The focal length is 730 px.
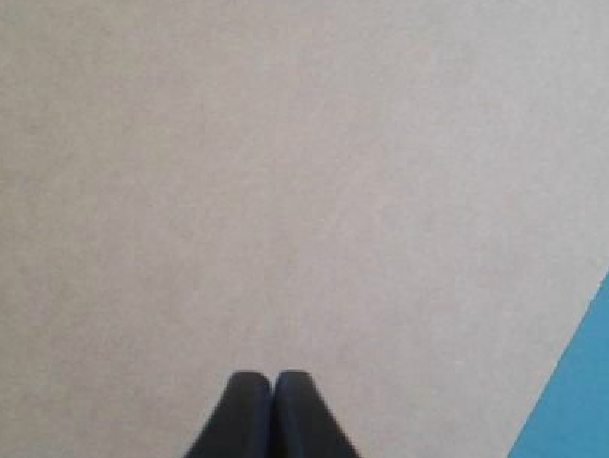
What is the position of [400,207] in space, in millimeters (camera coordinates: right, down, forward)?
(37, -8, 289)

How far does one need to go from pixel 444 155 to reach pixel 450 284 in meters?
0.052

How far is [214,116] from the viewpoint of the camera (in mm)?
296

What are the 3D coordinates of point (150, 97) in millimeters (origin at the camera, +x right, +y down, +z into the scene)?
(-63, -54, 297)

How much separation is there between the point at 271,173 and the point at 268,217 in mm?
18

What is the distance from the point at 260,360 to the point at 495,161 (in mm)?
121

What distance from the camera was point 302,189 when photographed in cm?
28.9

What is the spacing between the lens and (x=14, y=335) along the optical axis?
0.271m

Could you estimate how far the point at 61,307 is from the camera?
27.5 centimetres

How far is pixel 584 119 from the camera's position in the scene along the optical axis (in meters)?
0.301

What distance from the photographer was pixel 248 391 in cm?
10.8

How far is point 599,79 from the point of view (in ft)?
1.000

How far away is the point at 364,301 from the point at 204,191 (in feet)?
0.249

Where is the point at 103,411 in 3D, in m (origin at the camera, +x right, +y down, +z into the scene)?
(-0.074, 0.067, 0.266)

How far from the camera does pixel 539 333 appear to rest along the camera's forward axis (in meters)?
0.278

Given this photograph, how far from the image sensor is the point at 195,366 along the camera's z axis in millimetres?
271

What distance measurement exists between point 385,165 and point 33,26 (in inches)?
6.21

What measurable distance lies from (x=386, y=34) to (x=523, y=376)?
0.146 m
